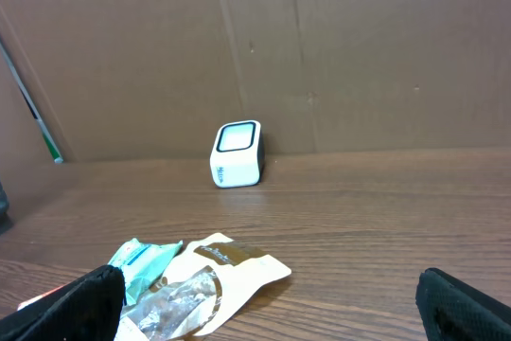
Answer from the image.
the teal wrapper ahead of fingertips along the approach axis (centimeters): 22.1
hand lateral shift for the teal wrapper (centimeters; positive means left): 16.2
